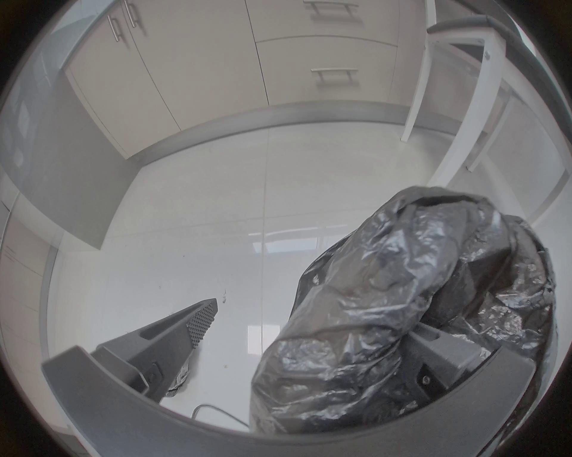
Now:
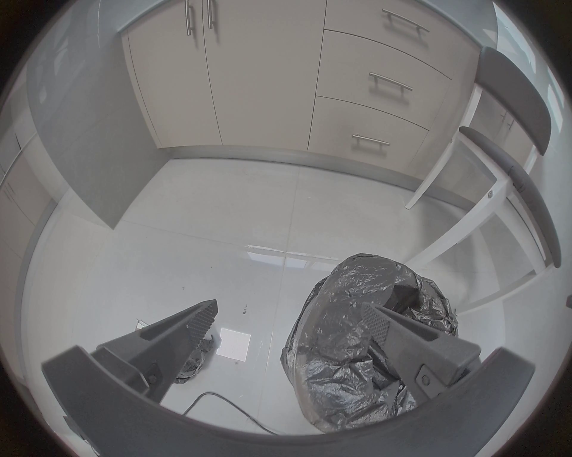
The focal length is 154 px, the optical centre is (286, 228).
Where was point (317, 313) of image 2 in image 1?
moved
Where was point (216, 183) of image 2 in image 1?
[184, 171]
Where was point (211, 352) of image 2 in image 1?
[196, 359]
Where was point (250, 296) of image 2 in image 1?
[228, 280]
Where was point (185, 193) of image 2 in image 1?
[155, 192]
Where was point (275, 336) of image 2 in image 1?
[266, 325]
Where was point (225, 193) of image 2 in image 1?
[193, 177]
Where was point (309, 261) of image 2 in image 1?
[294, 220]
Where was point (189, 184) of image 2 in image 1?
[159, 181]
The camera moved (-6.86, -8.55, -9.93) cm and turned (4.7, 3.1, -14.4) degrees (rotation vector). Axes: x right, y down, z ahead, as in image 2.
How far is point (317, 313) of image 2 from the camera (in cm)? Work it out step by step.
Same point in image 1: it moved, so can't triangulate
Depth by eye: about 15.3 cm
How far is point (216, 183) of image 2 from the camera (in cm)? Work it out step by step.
Same point in image 1: (184, 171)
Lens distortion: too large to triangulate
Depth by eye: about 62.4 cm
